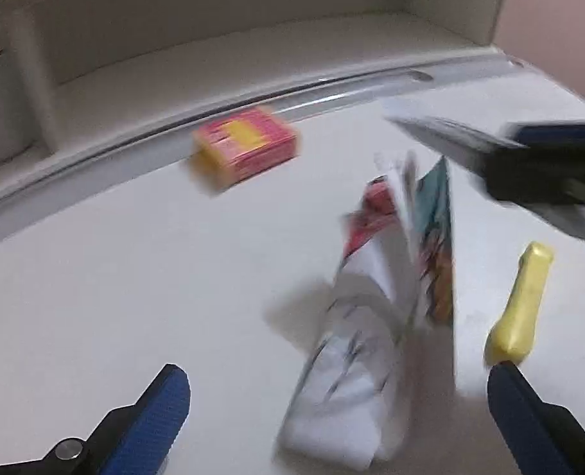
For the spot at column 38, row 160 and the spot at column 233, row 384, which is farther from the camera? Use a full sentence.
Of the spot at column 38, row 160 and the spot at column 233, row 384, the more distant from the viewpoint is the spot at column 38, row 160.
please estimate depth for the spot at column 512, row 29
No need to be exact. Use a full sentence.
The spot at column 512, row 29 appears at a camera distance of 75 cm.
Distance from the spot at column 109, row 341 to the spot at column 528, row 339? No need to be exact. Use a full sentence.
The direct distance between the spot at column 528, row 339 and the spot at column 109, row 341 works out to 18 cm.
